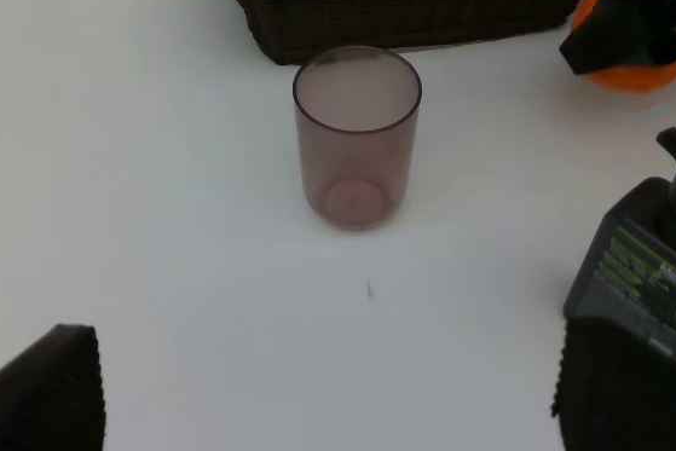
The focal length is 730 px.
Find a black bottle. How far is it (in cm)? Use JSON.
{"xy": [631, 282], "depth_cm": 34.8}
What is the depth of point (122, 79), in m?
0.55
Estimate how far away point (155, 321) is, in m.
0.42
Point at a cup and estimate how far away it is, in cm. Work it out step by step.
Pixel: (357, 93)
Edges: (335, 223), (364, 47)
Size in pixels = √((364 - 335)² + (223 - 47)²) = 178 px
Physical size ≈ 10.8 cm
Distance = focal length × physical size / size in pixels = 730 × 10.8 / 178 = 44.3 cm
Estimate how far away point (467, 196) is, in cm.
47.1
